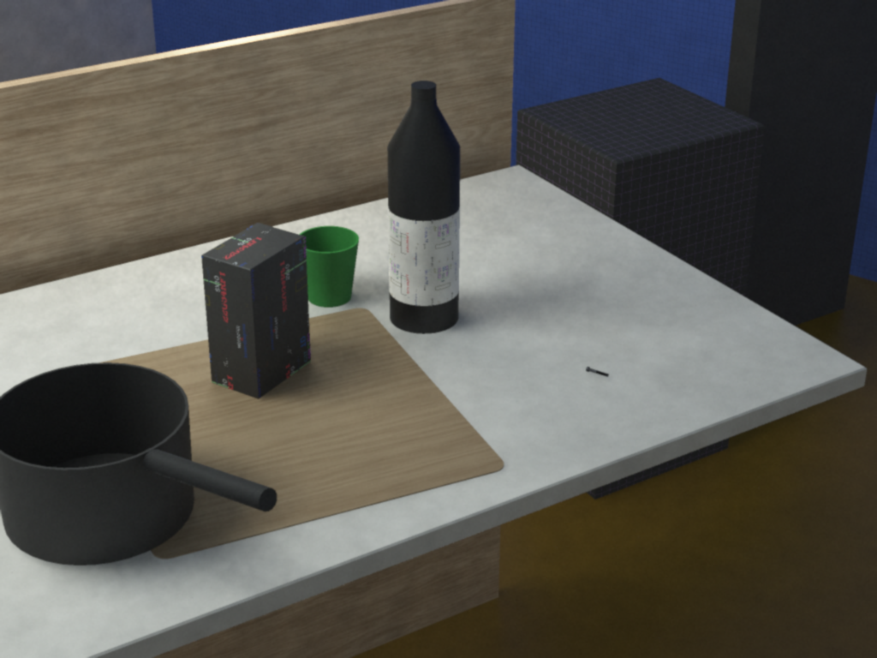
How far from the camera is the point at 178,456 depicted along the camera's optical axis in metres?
1.499

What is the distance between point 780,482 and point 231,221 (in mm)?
1491

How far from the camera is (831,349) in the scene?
6.120 ft

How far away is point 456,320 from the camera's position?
1.921 meters

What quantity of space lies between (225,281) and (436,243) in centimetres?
27.7

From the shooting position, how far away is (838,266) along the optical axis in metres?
3.747

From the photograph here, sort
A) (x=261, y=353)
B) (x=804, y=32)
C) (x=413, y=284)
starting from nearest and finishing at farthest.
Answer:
1. (x=261, y=353)
2. (x=413, y=284)
3. (x=804, y=32)

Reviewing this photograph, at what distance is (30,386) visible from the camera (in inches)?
61.91

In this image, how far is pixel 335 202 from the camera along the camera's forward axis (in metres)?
2.259

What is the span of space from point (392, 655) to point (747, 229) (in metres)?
1.088

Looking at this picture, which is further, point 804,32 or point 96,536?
point 804,32

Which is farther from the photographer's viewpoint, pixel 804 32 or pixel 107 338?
pixel 804 32

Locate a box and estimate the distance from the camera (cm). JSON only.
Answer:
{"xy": [257, 309], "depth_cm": 170.4}

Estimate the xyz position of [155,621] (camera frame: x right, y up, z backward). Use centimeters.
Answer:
(-26.4, -27.3, -141.4)

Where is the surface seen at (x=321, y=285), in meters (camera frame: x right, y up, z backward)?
(-0.149, 0.055, -1.936)

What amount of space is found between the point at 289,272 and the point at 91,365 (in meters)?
0.262

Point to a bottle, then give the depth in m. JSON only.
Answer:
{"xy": [424, 217], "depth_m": 1.818}

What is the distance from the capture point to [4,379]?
5.896ft

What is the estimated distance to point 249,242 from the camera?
1.734 metres
